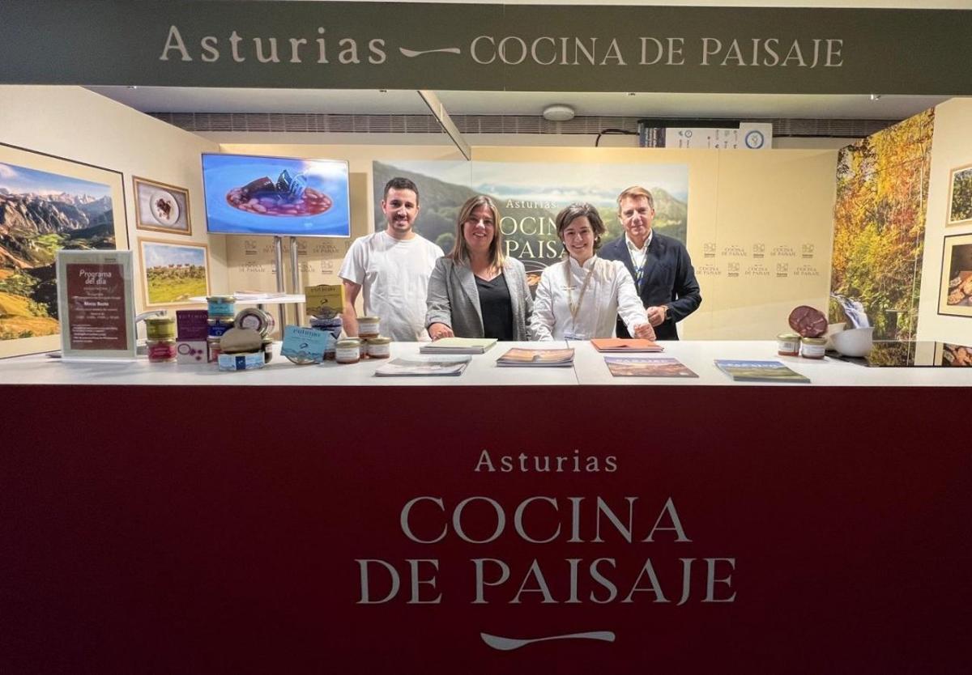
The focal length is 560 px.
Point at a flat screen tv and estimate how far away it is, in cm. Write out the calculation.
Position in the image: (276, 196)
Endpoints: (204, 190), (348, 202)
Size in pixels = √((348 - 204)² + (202 - 190)²) = 144 px
Actual size ≈ 82.2 cm
Distance from the camera = focal length × actual size / size in pixels = 560 × 82.2 / 144 = 319.7 cm
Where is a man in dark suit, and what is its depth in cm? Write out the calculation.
Position in the image: (652, 265)
Endpoints: (627, 189), (677, 337)
Size in pixels = √((677 - 627)² + (337 - 189)²) = 156 px
Actual size ≈ 80.3 cm
Distance from the camera = focal length × actual size / size in pixels = 560 × 80.3 / 156 = 288.3 cm
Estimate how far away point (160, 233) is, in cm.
301.5
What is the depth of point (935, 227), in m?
2.80
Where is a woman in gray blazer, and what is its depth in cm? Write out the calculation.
Position in the image: (478, 282)
Endpoints: (478, 196), (478, 336)
Size in pixels = 336 - 196 = 140 px
Actual size ≈ 54.4 cm
Distance from the camera = focal length × actual size / size in pixels = 560 × 54.4 / 140 = 217.6 cm
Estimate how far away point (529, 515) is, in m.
1.26
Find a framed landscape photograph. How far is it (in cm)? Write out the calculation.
Position in the image: (173, 272)
Endpoints: (142, 267), (208, 277)
Size in pixels = √((208 - 142)² + (277 - 267)²) = 67 px
Actual size ≈ 36.8 cm
Distance from the camera = focal length × actual size / size in pixels = 560 × 36.8 / 67 = 307.6 cm
